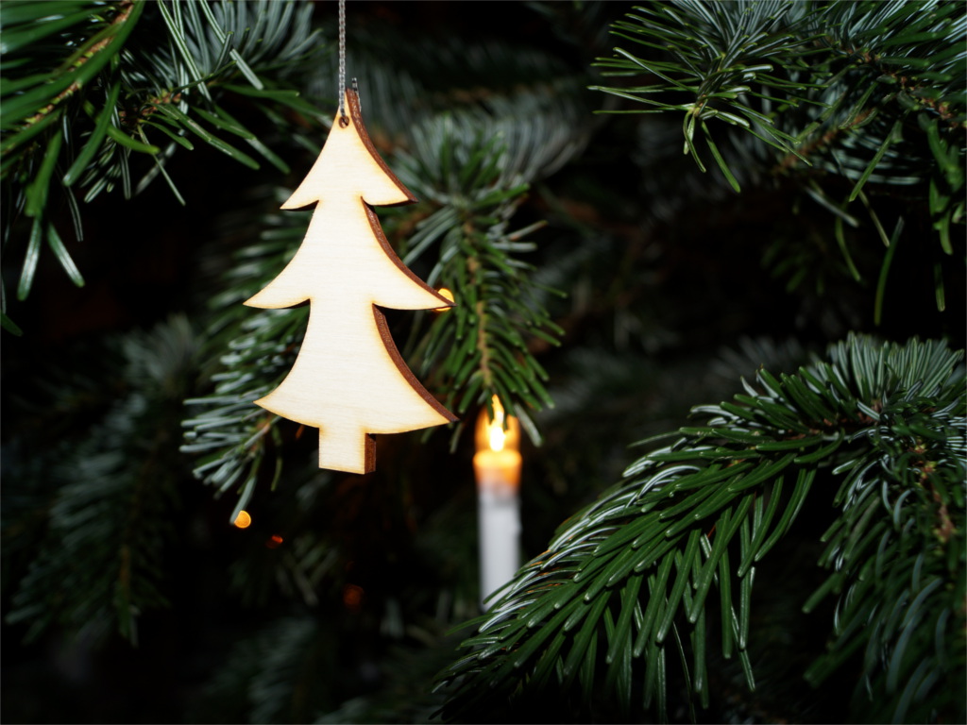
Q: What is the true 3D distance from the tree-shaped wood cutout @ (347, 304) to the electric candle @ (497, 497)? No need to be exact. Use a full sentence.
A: The distance separating the tree-shaped wood cutout @ (347, 304) and the electric candle @ (497, 497) is roughly 12 cm.
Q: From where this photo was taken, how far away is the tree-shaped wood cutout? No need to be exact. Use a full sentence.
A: The camera depth at the tree-shaped wood cutout is 23 cm.
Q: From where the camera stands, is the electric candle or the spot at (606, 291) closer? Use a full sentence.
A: Of the electric candle and the spot at (606, 291), the one in front from the camera's view is the electric candle.
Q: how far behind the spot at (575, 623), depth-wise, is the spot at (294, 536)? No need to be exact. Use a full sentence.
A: The range offset of the spot at (294, 536) beyond the spot at (575, 623) is 15 cm.
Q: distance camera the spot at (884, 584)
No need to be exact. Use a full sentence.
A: The z-distance from the camera to the spot at (884, 584) is 18 cm.
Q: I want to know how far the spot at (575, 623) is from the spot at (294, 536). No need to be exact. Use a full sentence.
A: The actual distance between the spot at (575, 623) and the spot at (294, 536) is close to 17 cm.
